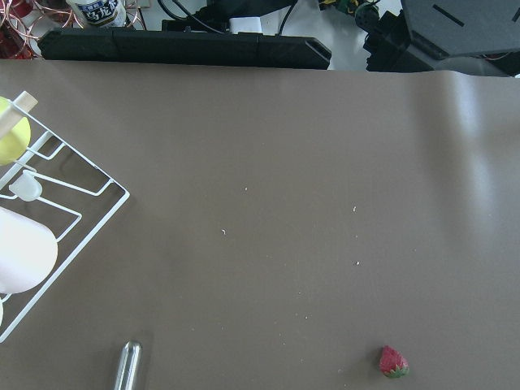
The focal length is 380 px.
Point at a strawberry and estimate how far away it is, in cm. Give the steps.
Location: (394, 366)
Edge pixels: (382, 373), (401, 354)
Size in the image = √((401 − 382)² + (373 − 354)²) = 27 px
Physical size ≈ 3.1 cm
Distance = focal length × physical size ÷ size in the image = 380 × 3.1 ÷ 27 = 43.6 cm
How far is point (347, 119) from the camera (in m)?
0.529
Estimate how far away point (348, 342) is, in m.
0.469
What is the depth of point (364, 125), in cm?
53.0
